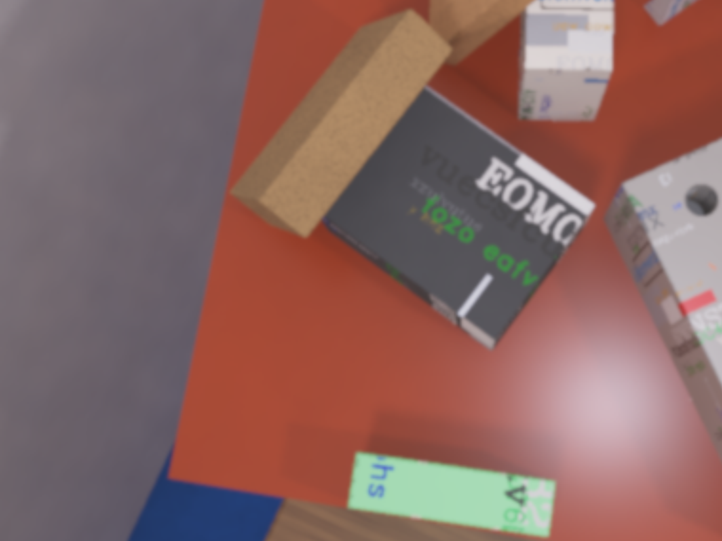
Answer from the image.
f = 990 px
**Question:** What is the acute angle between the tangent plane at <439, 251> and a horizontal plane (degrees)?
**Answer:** 0

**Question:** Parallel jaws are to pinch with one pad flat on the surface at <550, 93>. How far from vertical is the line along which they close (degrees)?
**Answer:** 90

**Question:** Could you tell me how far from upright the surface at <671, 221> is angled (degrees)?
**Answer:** 90

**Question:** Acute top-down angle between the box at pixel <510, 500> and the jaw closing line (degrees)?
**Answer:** 7

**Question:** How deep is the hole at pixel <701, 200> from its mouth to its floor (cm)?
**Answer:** 3

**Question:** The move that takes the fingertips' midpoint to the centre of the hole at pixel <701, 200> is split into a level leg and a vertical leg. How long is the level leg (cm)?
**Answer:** 15

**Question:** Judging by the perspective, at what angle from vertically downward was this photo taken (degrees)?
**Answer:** 13

